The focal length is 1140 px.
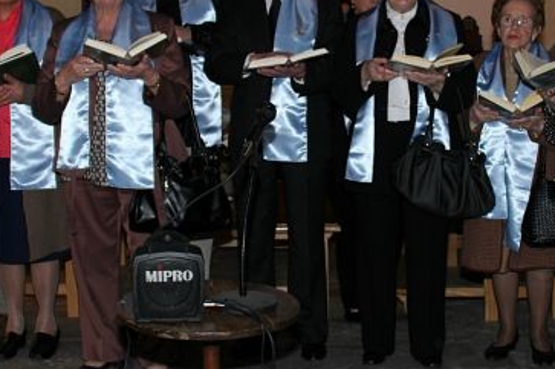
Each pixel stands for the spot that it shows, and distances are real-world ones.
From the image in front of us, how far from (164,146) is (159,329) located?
189cm

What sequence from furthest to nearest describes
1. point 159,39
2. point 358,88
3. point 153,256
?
point 358,88, point 159,39, point 153,256

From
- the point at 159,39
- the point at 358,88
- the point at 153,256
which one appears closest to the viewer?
the point at 153,256

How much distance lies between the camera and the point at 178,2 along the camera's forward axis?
511 cm

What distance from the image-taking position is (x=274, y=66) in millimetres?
4581

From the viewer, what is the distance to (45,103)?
4.66 metres

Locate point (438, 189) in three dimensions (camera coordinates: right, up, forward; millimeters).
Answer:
(650, -18, 4609)

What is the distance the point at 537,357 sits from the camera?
16.4 feet

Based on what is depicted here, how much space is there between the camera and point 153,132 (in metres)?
4.66

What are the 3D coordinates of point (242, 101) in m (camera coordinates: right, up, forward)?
(-0.15, 0.36, 4.91)

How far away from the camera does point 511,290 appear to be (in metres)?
5.12

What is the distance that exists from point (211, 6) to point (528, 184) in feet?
5.29

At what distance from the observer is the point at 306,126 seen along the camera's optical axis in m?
4.90

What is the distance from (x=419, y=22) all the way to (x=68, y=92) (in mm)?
1539

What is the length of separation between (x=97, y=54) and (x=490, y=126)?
1.81 metres

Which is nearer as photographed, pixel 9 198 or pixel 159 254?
pixel 159 254

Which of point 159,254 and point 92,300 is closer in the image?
point 159,254

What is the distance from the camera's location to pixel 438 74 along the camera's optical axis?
15.2 feet

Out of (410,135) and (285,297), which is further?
(410,135)

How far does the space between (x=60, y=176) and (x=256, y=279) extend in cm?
98

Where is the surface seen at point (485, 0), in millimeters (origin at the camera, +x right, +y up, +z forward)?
(1990, 1756, 10851)

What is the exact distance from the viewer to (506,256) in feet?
16.5

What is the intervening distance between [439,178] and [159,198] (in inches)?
45.4
